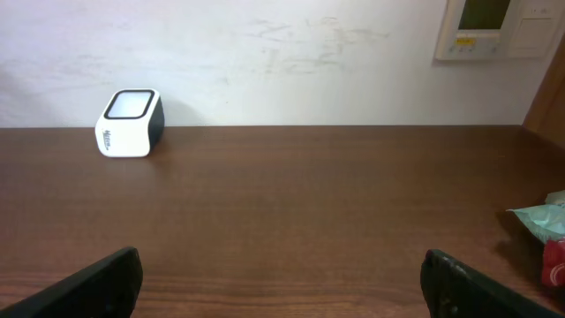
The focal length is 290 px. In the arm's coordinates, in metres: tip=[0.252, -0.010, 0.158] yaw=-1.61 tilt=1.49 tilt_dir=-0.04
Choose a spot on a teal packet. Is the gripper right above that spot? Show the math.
Teal packet: pixel (542, 217)
Spot straight below the gripper: below the picture
Gap right in the picture: about 0.291 m
Gap up in the picture: about 0.181 m
Picture right, in the arm's axes = (cos(yaw), sin(yaw)) = (cos(-1.61), sin(-1.61)) = (-0.039, -0.999)
Picture up, in the arm's axes = (-sin(yaw), cos(yaw)) = (0.999, -0.039)
Move = gap right * picture right + gap up * picture up = 0.291 * (-0.039, -0.999) + 0.181 * (0.999, -0.039) = (0.169, -0.298) m
Target = tip + move = (0.252, -0.010) + (0.169, -0.298) = (0.421, -0.308) m
Length of the move = sqrt(0.169^2 + (-0.298)^2) = 0.343 m
Lined up (within 0.02 m)? 0.343 >= 0.02, so no
